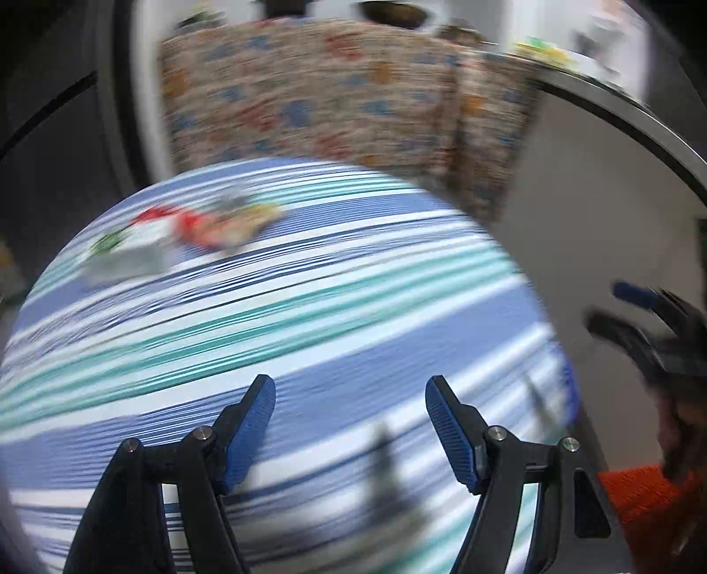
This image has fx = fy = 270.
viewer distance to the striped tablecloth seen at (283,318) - 0.215 m.
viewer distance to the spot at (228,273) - 0.239 m.
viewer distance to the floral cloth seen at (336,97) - 0.658 m.
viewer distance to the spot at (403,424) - 0.169 m.
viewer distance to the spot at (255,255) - 0.259 m.
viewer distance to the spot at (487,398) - 0.184 m.
